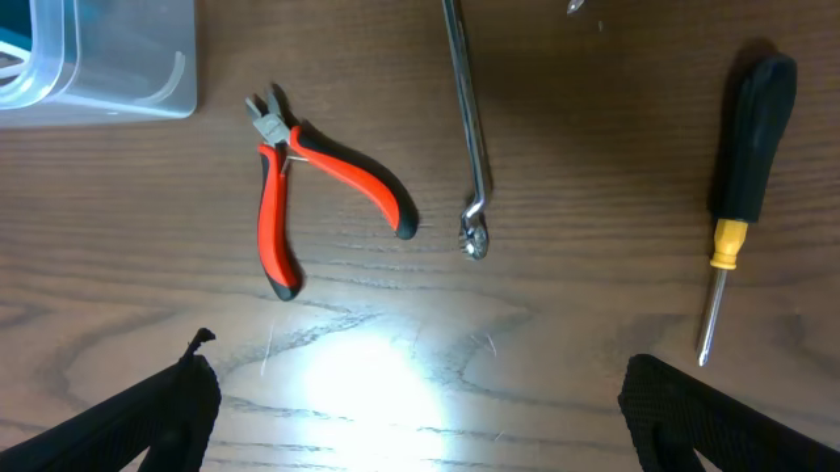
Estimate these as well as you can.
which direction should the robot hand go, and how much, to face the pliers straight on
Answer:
Slide 0.041 meters left and 0.017 meters up.
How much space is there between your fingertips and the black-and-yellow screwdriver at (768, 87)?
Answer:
The gap is 0.210 meters.
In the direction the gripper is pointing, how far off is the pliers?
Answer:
Looks like 0.138 meters.
